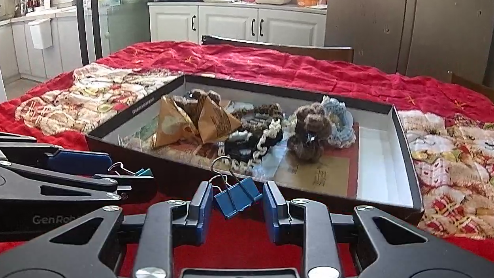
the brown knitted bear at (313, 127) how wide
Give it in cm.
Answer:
3.7 centimeters
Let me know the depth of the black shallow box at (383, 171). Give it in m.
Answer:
0.286 meters
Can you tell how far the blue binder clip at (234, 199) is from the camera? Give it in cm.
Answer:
13.5 centimeters
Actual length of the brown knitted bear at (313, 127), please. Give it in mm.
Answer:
63 millimeters
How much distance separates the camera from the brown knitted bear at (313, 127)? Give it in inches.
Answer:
11.0 inches
